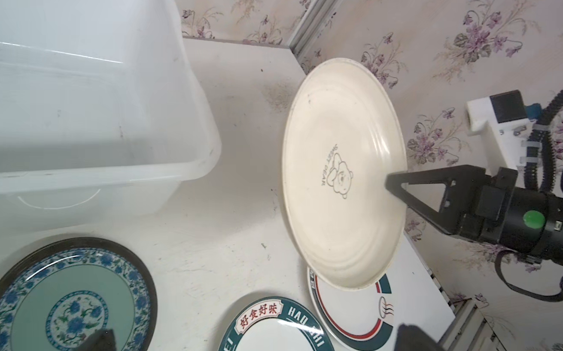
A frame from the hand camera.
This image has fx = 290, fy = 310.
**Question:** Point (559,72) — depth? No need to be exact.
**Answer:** about 52 cm

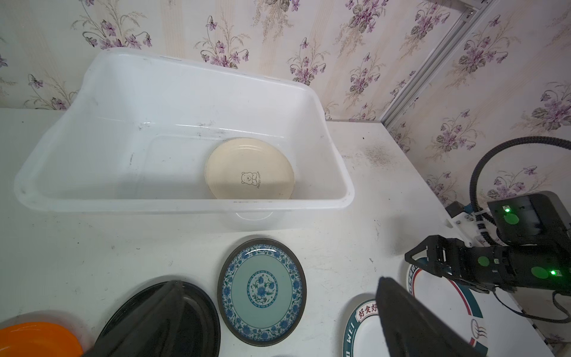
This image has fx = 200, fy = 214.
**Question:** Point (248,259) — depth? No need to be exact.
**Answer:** about 36 cm

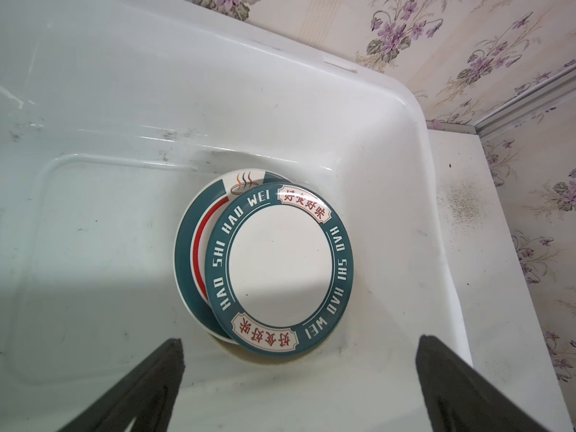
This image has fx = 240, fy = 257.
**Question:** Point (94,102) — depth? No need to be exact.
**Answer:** about 25 cm

